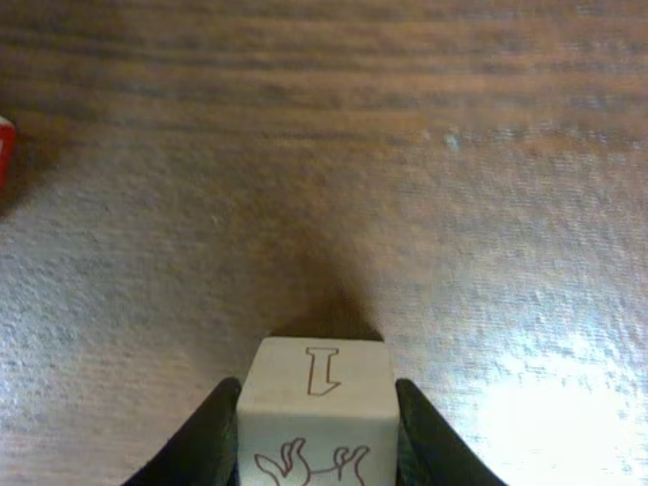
Q1. Is the gap between the camera and the I-block at x=319, y=404 smaller than 10 centimeters? Return a boolean.
A1. True

Q2. Find the real distance, not the image one, between the I-block at x=319, y=404 and the spot at pixel x=7, y=250. Measure in centimetres. A rough figure will do.
A2. 9

Q3. In terms of depth, which comes first from the camera: the spot at pixel x=419, y=454 or the spot at pixel x=7, y=250?
A3. spot at pixel x=419, y=454

Q4. Estimate the distance from the camera to the spot at pixel x=475, y=300. Measure in centimetres. A rough figure will do.
A4. 11

Q5. Relative to the camera, is the spot at pixel x=105, y=139 nearer than the spot at pixel x=292, y=450? Return a boolean.
A5. False

Q6. Work out how far the spot at pixel x=292, y=450 is from the spot at pixel x=105, y=139. Measure in centimetres. A rough figure will do.
A6. 8

Q7. Checking: how far is the spot at pixel x=62, y=297 from my camera right now? Measure in centimetres. A rough figure will do.
A7. 11

